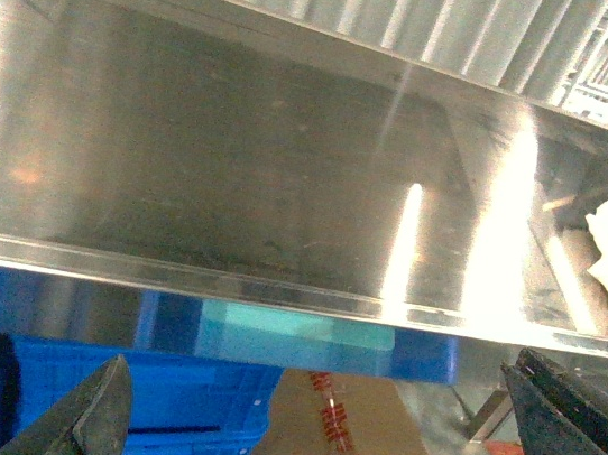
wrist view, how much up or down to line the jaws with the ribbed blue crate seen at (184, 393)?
12.3 inches down
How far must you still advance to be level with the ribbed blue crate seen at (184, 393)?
approx. 11.8 inches
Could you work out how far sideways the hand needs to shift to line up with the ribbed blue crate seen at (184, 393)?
4.6 inches left
